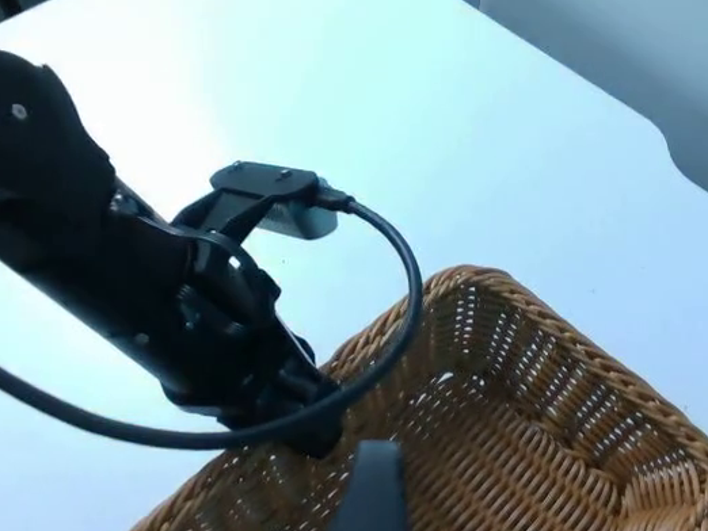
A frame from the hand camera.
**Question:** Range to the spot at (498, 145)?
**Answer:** Roughly 0.666 m

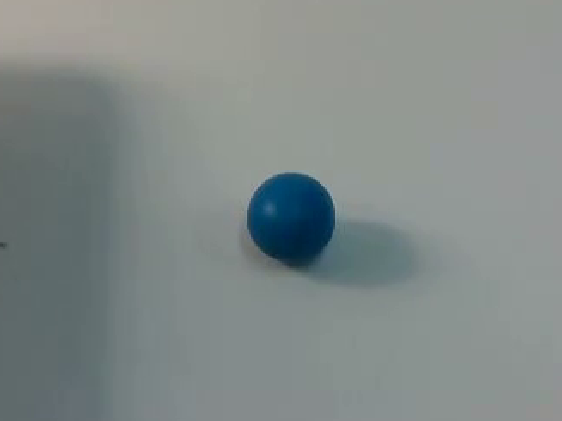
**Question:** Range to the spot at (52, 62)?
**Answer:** Roughly 0.618 m

